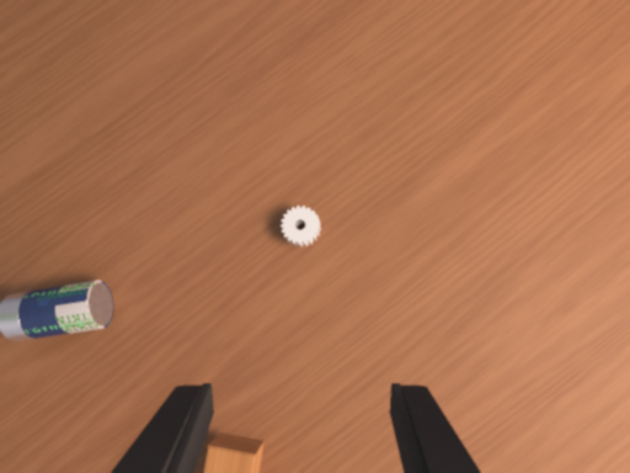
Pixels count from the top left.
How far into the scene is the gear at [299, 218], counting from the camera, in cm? 30.2cm
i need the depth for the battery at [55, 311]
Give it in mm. 282mm
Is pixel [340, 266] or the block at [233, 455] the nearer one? The block at [233, 455]
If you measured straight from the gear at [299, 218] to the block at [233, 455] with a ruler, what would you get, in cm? 15.4cm
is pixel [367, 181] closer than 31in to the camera Yes
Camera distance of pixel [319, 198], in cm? 31.7cm
